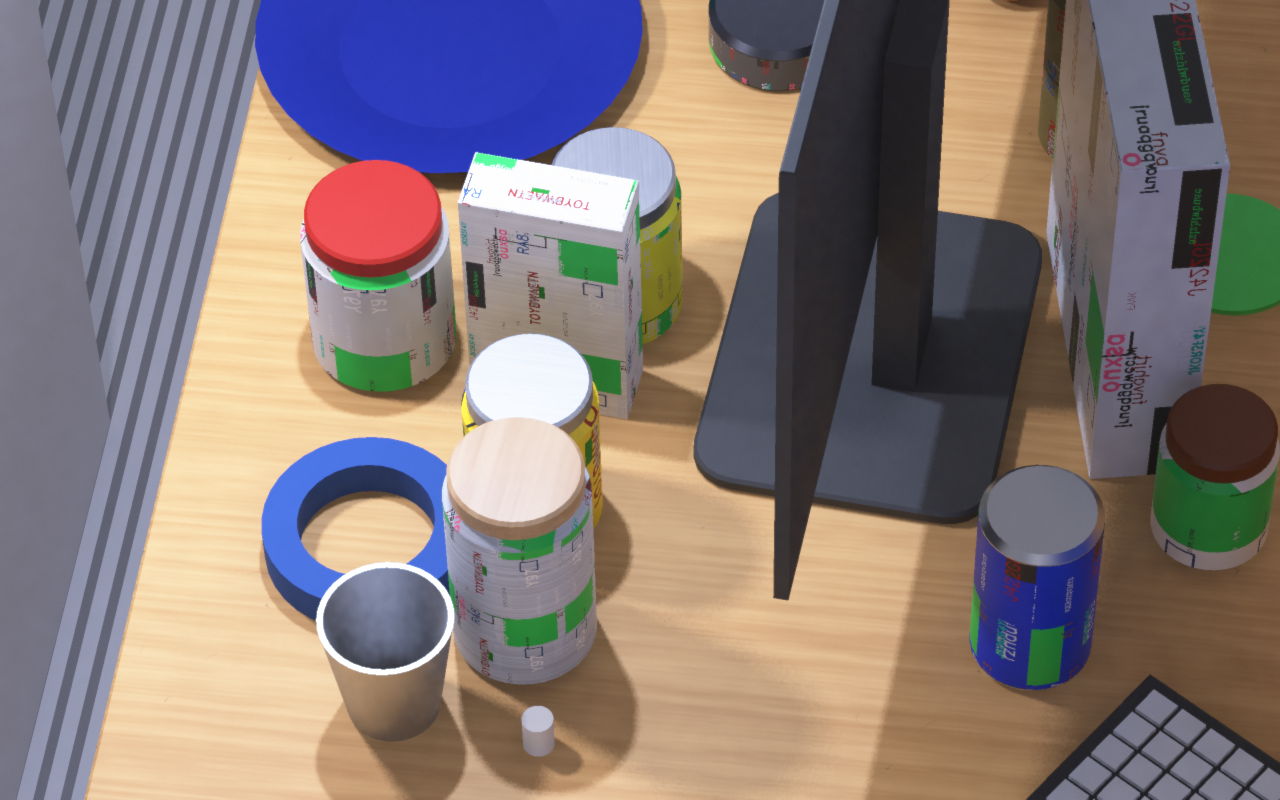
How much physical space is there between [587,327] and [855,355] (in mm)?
168

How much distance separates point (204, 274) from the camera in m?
3.650

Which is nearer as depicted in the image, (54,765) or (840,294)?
(840,294)

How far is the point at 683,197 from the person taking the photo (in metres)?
2.665

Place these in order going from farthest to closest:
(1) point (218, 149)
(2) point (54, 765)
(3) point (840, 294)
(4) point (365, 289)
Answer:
(1) point (218, 149) → (2) point (54, 765) → (4) point (365, 289) → (3) point (840, 294)

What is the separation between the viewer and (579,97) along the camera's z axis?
269.7cm

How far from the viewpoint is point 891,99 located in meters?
2.373

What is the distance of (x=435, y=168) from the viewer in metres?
2.656

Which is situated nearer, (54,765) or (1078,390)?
(1078,390)

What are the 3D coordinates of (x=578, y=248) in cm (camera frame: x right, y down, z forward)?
(-3.3, -8.2, 245.4)

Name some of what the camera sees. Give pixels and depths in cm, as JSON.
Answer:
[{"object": "box", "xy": [1134, 219], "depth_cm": 235.7}, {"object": "monitor", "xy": [911, 315], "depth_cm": 250.7}]

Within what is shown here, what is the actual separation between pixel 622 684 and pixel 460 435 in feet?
0.639

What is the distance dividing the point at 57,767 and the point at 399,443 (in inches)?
36.15

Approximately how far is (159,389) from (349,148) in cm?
94.4

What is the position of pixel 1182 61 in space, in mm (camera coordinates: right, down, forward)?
(284, -177, 2373)

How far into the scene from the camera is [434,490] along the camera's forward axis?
2.504 metres

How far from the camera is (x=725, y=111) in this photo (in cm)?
270.7

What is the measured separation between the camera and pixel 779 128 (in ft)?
8.851
